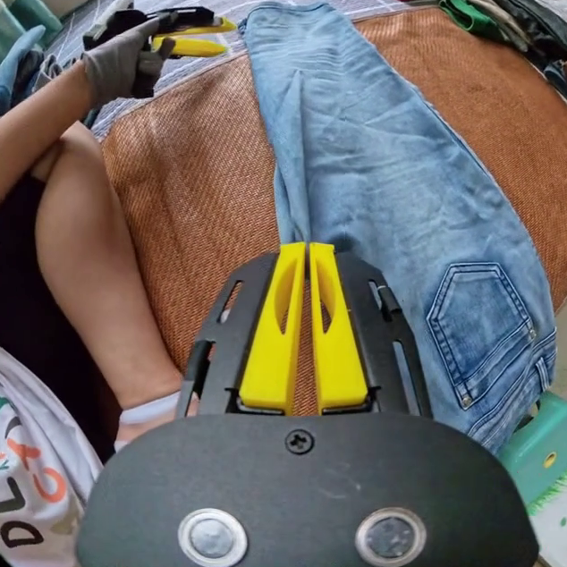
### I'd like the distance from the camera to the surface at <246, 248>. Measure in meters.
0.268 m

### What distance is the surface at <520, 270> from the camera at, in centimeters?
20.2 cm

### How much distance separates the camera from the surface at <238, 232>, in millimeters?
272 mm

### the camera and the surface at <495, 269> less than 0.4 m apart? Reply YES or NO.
YES

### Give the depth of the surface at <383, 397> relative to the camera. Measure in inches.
2.4 in

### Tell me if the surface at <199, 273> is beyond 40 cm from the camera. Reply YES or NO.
NO

